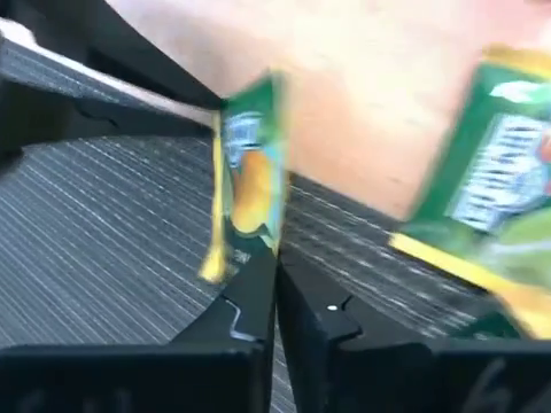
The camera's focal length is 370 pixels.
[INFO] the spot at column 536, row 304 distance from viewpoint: 0.109 meters
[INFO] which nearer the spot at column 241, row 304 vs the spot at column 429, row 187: The spot at column 241, row 304
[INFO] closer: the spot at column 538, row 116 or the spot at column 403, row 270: The spot at column 538, row 116
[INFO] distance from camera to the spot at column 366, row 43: 0.125 meters
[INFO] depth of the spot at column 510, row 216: 0.109 meters
